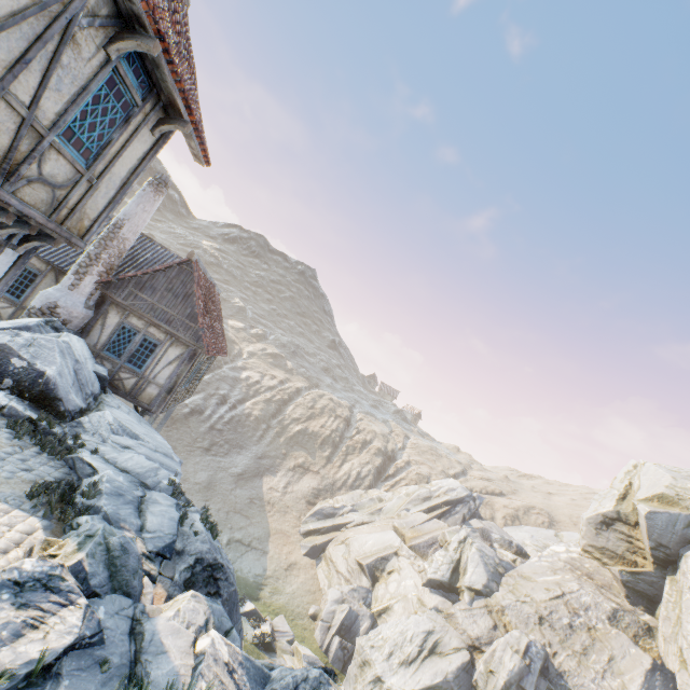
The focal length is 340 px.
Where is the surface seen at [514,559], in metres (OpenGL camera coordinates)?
(12.84, -16.18, -26.08)

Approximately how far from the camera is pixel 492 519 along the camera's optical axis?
40.6 m

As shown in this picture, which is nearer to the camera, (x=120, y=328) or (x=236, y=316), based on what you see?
(x=120, y=328)

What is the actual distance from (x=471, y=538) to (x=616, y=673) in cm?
1014

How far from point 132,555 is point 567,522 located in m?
56.2

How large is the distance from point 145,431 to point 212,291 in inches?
345

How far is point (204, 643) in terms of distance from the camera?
458 centimetres

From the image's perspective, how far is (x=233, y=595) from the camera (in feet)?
22.2

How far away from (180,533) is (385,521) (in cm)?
2841

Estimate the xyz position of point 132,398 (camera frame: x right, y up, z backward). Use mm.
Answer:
(-8144, -2041, -13195)

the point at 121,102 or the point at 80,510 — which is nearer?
the point at 121,102

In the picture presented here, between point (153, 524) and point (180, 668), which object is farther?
point (153, 524)

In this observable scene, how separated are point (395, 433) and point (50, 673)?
60.1 metres

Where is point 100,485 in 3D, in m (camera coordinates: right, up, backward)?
(-4.63, -2.67, -6.54)

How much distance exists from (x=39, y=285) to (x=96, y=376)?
17.2ft

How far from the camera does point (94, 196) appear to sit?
5.86 m

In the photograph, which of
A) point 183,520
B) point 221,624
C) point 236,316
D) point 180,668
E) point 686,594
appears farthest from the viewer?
point 236,316

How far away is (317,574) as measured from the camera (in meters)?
27.0

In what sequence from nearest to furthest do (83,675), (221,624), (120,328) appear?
(83,675) → (221,624) → (120,328)

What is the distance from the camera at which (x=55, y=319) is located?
11.4 metres

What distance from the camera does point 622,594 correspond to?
21516mm

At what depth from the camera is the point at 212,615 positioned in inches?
207

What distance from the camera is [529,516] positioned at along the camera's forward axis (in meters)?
44.0
